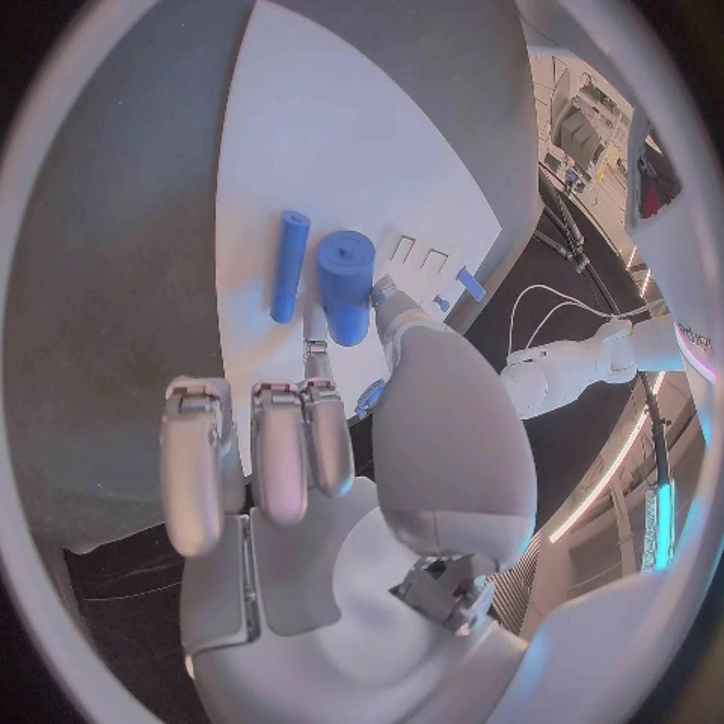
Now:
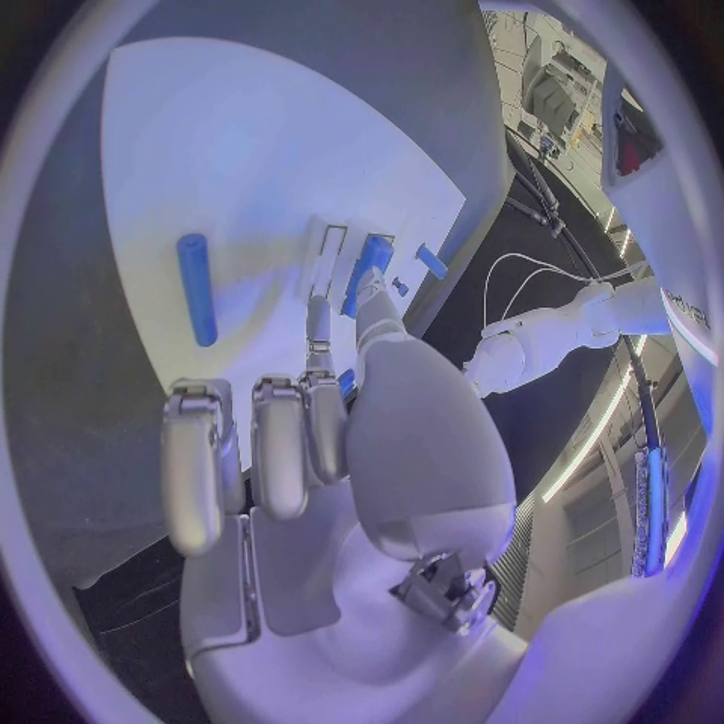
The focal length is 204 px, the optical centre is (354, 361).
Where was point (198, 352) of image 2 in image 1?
[269, 327]
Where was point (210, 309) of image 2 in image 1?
[300, 285]
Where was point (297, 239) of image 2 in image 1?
[375, 241]
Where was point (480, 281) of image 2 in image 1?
[507, 309]
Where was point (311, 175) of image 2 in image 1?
[396, 188]
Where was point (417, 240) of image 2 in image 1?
[460, 263]
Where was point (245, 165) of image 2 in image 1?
[351, 163]
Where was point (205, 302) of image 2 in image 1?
[300, 276]
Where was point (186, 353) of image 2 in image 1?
[257, 326]
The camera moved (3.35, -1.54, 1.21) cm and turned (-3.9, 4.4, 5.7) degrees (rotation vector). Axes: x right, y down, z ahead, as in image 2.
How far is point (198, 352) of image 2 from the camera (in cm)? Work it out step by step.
Same point in image 1: (269, 327)
Lens distortion: too large to triangulate
Depth ≈ 11.1 cm
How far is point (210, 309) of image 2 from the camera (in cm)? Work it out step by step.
Same point in image 1: (300, 285)
Lens distortion: too large to triangulate
Depth ≈ 8.8 cm
